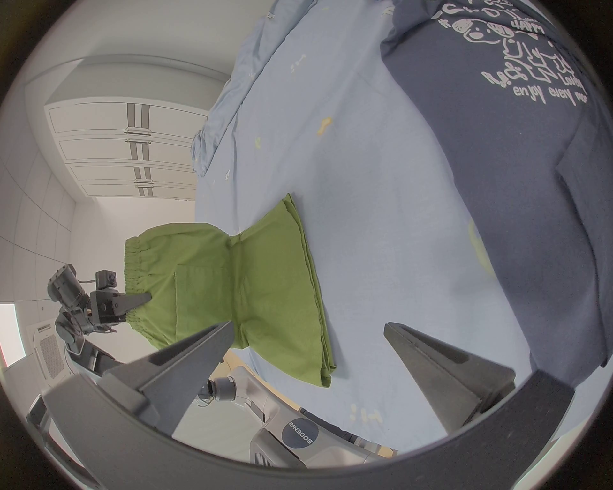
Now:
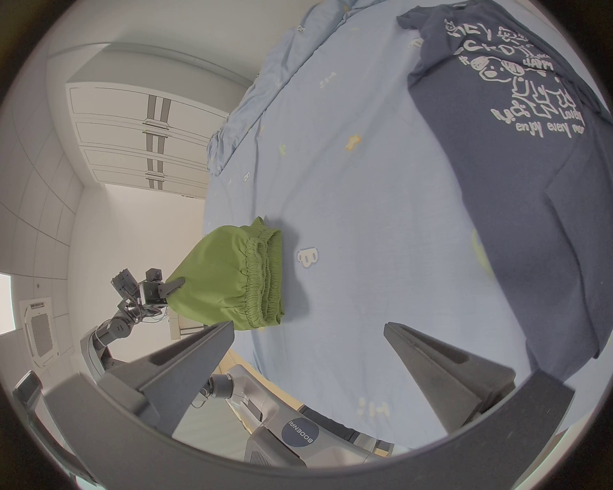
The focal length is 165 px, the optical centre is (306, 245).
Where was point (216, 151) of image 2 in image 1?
[199, 151]
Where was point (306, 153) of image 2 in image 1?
[279, 144]
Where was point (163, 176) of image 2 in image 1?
[152, 182]
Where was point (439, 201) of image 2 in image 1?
[427, 185]
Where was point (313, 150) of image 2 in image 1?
[285, 140]
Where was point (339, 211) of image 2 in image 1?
[315, 205]
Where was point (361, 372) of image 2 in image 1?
[350, 379]
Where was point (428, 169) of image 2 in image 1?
[411, 146]
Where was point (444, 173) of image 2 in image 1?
[431, 149]
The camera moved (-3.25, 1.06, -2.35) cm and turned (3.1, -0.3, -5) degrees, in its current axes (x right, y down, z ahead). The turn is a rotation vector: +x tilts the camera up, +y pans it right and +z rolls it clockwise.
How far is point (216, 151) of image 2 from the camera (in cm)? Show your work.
Match in image 1: (199, 151)
Lens distortion: too large to triangulate
Depth ≈ 89.0 cm
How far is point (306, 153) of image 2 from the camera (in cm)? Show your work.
Match in image 1: (279, 144)
Lens distortion: too large to triangulate
Depth ≈ 30.6 cm
